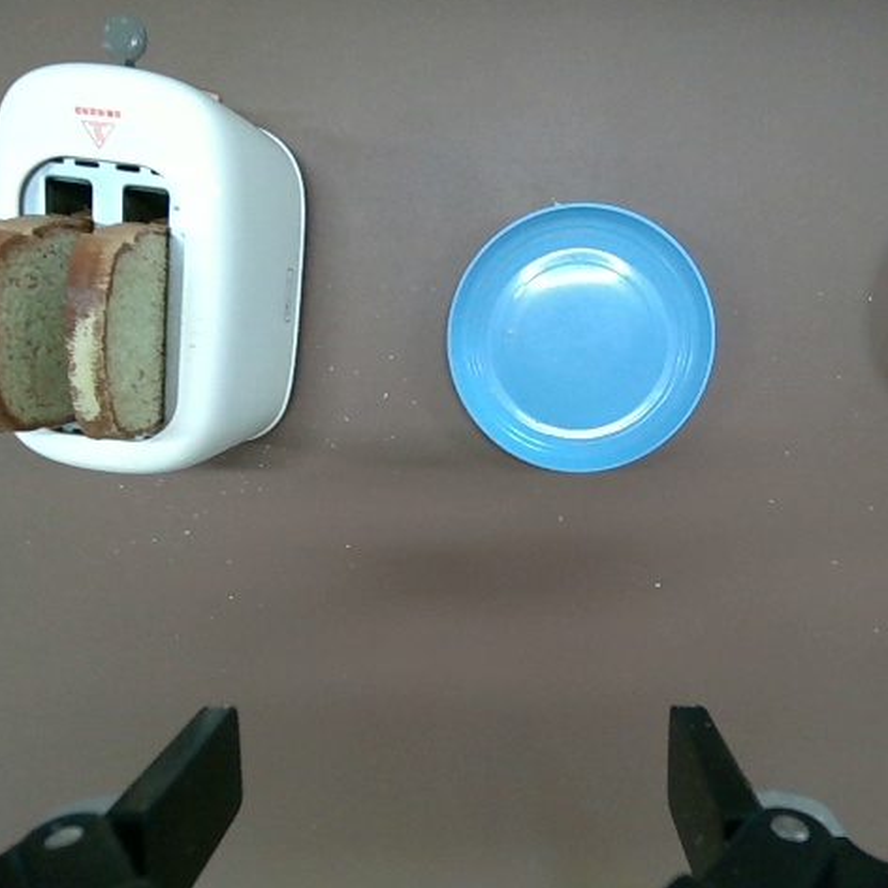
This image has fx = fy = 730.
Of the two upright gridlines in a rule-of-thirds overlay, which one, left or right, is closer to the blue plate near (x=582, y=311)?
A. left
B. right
B
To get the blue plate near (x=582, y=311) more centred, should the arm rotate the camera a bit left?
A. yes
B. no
B
